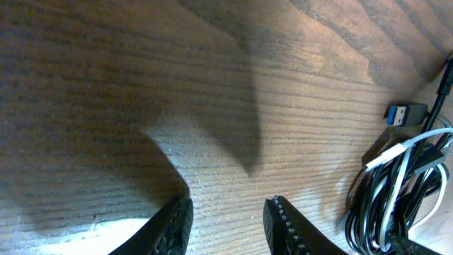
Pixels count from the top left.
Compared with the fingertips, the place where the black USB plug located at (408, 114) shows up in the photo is higher.
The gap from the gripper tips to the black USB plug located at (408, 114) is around 13.7 cm.
